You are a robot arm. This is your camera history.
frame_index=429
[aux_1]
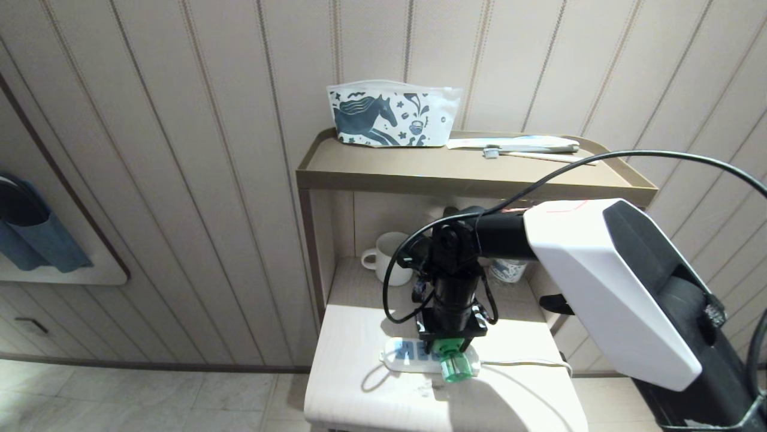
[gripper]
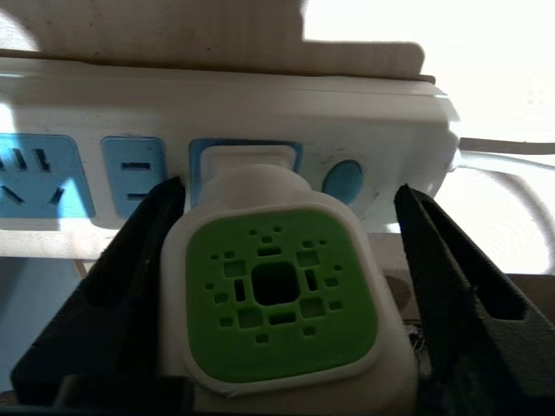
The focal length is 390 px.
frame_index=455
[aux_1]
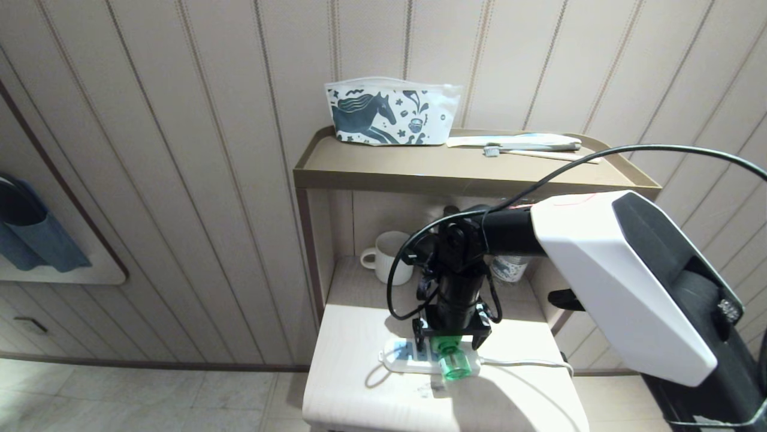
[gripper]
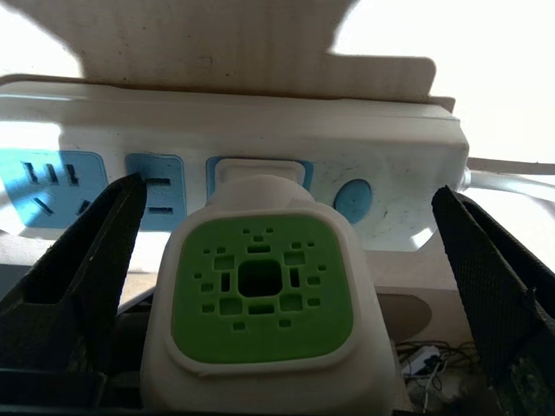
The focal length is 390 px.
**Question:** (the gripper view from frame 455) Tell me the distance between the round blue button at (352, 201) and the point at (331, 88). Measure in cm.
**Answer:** 4.1

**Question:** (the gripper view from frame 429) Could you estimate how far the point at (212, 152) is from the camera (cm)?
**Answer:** 12.1

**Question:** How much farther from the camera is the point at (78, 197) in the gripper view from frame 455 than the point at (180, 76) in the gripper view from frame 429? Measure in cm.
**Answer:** 2.1

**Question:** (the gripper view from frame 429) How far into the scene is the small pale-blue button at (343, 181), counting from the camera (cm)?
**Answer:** 13.0

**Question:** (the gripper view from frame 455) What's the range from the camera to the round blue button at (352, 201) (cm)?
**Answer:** 13.7

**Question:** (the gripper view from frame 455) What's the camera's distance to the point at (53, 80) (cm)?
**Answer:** 13.4

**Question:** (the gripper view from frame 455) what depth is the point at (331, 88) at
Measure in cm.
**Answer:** 13.9

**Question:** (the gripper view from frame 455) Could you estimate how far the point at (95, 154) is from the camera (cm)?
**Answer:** 12.8

